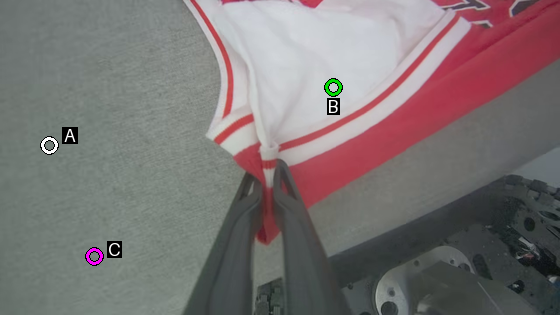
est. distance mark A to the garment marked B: 21 cm.
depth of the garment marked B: 15 cm.
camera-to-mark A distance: 15 cm.
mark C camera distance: 15 cm.
